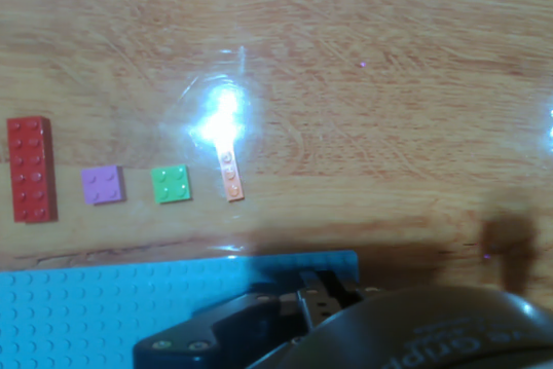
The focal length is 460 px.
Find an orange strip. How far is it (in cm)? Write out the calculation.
Location: (225, 151)
Edge pixels: (224, 147), (236, 200)
Size in the image = √((236 - 224)² + (200 - 147)²) = 54 px
Actual size ≈ 2.6 cm
Depth = focal length × actual size / size in the image = 460 × 2.6 / 54 = 22.1 cm
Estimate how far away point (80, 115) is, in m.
0.22
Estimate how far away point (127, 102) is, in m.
0.22
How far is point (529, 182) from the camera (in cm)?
22.7
